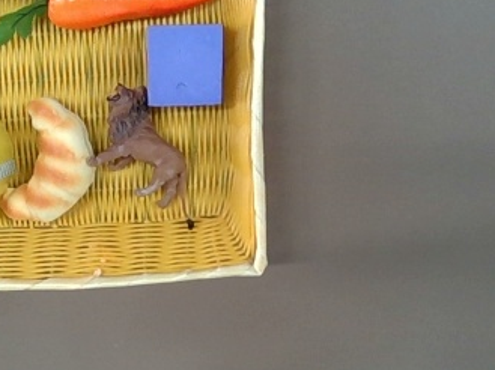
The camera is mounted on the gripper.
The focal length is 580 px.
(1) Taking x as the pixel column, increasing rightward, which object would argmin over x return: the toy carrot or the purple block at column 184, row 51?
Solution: The toy carrot
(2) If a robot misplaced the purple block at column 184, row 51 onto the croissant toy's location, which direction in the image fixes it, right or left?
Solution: Right
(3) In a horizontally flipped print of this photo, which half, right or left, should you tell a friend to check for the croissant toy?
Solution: Right
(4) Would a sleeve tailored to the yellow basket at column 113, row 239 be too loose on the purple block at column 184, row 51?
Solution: Yes
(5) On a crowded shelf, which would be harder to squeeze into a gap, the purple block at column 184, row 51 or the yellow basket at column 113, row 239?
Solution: The yellow basket
